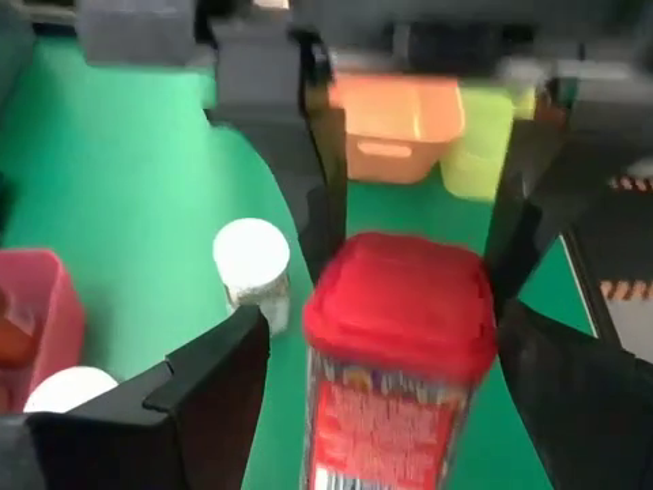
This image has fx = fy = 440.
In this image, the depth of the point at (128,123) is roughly 18.1 inches.
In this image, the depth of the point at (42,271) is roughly 12.5 inches.
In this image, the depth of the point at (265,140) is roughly 4.5 inches.
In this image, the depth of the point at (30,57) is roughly 19.3 inches.
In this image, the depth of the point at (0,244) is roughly 14.8 inches.
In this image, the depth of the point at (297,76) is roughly 4.2 inches.
